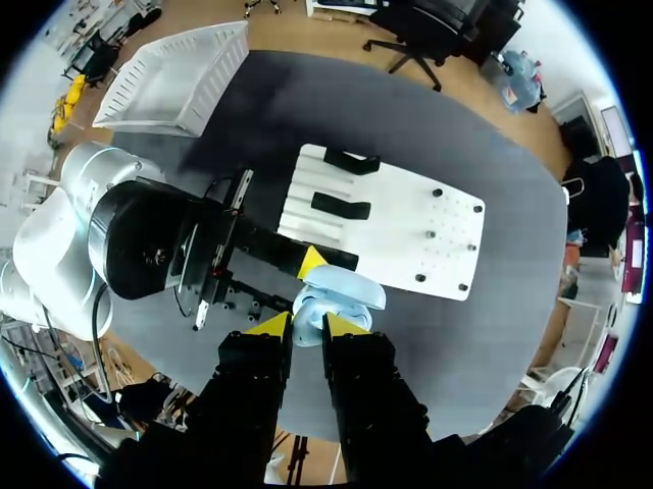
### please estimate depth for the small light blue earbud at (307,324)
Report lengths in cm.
11.4 cm

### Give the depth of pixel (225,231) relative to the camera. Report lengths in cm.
13.2 cm

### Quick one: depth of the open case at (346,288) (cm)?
11.5 cm

